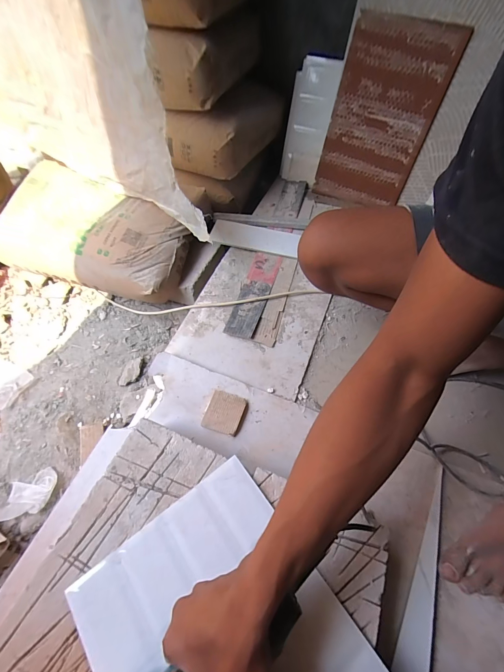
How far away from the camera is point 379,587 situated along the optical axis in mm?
375

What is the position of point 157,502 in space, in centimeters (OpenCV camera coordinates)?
(-13.0, 22.9, 41.8)

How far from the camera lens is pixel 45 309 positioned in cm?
91.4

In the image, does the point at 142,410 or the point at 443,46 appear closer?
the point at 142,410

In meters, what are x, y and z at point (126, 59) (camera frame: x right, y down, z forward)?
(-0.225, -0.494, 0.545)

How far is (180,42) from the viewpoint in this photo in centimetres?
65.2

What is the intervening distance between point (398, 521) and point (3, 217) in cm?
118.4

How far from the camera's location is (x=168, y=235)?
0.772 meters

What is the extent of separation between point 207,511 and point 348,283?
1.292 ft

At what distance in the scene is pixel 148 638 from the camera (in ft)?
1.100

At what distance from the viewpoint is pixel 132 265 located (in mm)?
728

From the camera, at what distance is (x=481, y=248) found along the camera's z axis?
0.208 metres

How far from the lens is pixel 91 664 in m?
0.329

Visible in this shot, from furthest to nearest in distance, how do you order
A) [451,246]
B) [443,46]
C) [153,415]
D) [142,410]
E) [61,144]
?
1. [61,144]
2. [443,46]
3. [142,410]
4. [153,415]
5. [451,246]

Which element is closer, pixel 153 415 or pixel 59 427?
pixel 153 415

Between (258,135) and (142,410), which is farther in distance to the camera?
(258,135)

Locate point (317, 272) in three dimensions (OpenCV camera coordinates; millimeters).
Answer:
(106, -104, 495)

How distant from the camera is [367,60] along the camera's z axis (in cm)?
75.1

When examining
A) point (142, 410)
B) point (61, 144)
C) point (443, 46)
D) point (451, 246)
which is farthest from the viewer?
point (61, 144)

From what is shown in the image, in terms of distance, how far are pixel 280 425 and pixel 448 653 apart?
0.361 meters

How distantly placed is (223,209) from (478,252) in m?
0.796

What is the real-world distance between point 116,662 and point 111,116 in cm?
91.8

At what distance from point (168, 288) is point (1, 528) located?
1.911 ft
